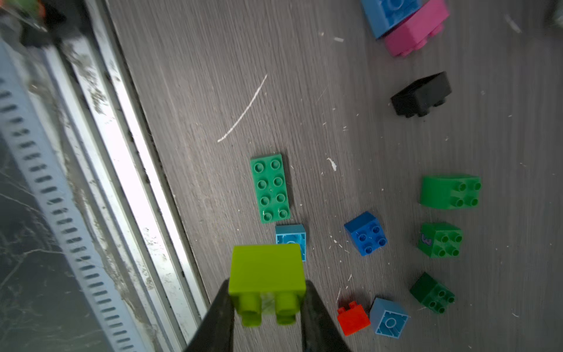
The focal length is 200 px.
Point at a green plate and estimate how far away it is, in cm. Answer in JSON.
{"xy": [270, 188], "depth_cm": 19.7}
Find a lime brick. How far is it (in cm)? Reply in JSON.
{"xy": [266, 267], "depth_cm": 7.9}
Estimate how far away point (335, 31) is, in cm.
18.8
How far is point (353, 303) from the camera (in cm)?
23.6
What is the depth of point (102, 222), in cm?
21.7
